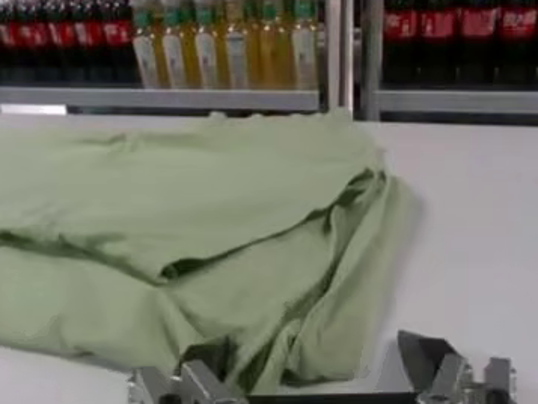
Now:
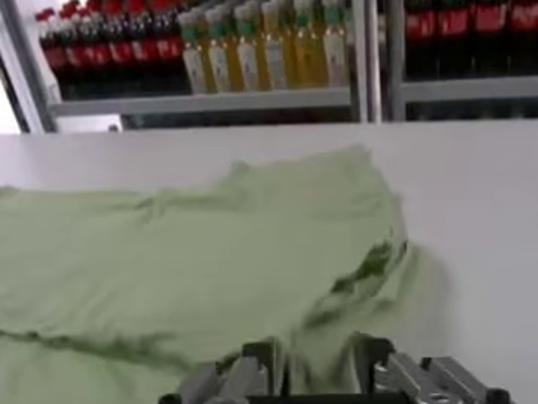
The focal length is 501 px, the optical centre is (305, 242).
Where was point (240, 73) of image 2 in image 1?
[197, 67]
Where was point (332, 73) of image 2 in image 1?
[300, 73]
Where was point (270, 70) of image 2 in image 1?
[231, 66]
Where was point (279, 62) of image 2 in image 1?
[241, 58]
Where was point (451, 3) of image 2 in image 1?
[436, 4]
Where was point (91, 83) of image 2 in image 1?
[26, 67]
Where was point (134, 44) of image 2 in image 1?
[78, 26]
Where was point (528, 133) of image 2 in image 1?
[533, 142]
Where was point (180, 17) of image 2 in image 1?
out of view
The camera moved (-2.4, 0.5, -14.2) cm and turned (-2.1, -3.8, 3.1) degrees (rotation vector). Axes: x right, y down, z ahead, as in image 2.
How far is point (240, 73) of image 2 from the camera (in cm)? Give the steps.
In image 1: (197, 67)
Lens distortion: small
Without the rotation = (197, 67) rotated by (2.1, 3.8, -3.1) degrees = (220, 54)
Shift in x = 220 - 240 = -20 px
Pixels from centre = 220 - 305 = -85 px
Depth = (focal length × move right - pixels from centre × move ahead) / shift = (501 × (-2.4) - (-85) × (-14.2)) / (-20) = (-1202.4 - 1207) / (-20) = -2409.4 / (-20) = 120.5 cm
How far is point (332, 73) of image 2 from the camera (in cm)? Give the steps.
In image 1: (300, 73)
Lens distortion: small
Without the rotation = (300, 73) rotated by (2.1, 3.8, -3.1) degrees = (324, 52)
Shift in y = 52 - 73 = -21 px
Pixels from centre = 52 - 242 = -190 px
Depth = (focal length × move down - pixels from centre × move ahead) / shift = (501 × 0.5 - (-190) × (-14.2)) / (-21) = (250.5 - 2698) / (-21) = -2447.5 / (-21) = 116.5 cm
